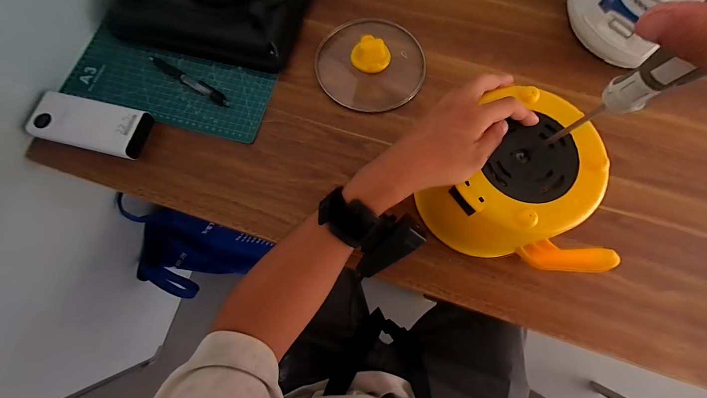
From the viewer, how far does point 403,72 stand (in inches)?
17.85

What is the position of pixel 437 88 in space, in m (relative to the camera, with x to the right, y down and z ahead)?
(0.122, -0.161, 0.447)

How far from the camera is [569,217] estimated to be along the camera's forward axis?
277 millimetres

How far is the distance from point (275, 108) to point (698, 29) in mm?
405

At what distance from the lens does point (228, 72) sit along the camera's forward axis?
45.4 cm

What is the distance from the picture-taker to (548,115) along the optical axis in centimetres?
30.6

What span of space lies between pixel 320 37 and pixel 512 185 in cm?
36.7

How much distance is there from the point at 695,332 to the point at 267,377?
486 millimetres

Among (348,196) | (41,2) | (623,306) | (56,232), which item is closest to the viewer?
(348,196)

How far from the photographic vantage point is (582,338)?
360 mm

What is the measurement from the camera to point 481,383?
0.468 meters

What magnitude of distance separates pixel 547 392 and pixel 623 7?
1.144 meters

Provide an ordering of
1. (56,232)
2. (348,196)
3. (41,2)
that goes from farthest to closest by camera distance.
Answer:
(41,2) > (56,232) > (348,196)

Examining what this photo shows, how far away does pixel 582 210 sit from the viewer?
11.00 inches

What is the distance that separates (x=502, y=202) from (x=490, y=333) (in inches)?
12.42

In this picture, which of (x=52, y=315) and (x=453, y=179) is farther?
(x=52, y=315)

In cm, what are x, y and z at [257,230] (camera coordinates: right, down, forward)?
(-12.2, 4.0, 38.8)

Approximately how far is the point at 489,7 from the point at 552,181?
360 mm

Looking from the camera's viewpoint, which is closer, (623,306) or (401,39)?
(623,306)

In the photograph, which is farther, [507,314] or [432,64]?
[432,64]

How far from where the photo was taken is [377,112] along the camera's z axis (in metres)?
0.437

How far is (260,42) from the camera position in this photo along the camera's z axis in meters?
0.433

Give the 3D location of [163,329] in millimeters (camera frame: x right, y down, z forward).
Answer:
(-630, 435, 1020)
